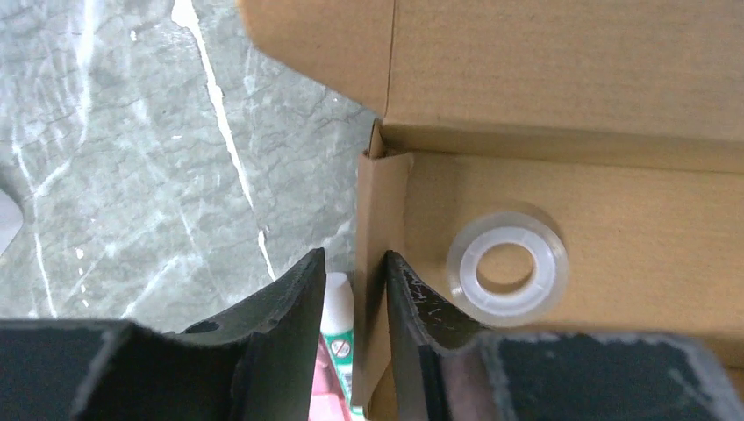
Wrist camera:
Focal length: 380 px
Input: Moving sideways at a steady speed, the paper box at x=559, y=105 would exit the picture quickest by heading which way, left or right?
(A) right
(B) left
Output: A
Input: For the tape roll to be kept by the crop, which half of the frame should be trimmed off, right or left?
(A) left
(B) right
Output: A
